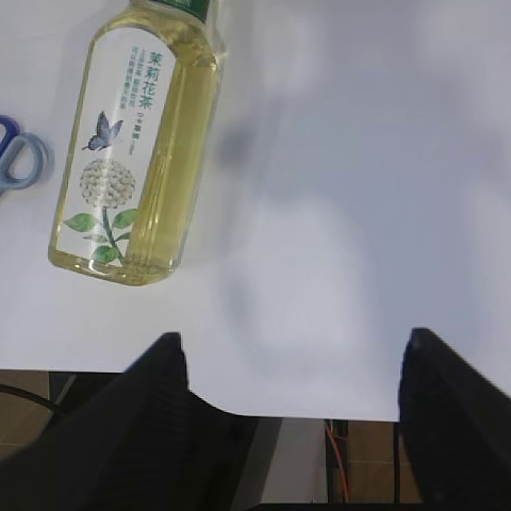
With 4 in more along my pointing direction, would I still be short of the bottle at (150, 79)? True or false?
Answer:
true
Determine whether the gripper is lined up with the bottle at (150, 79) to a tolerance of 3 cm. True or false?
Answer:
false
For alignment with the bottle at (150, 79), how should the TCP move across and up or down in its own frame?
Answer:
left by 2.6 in / up by 1.4 in
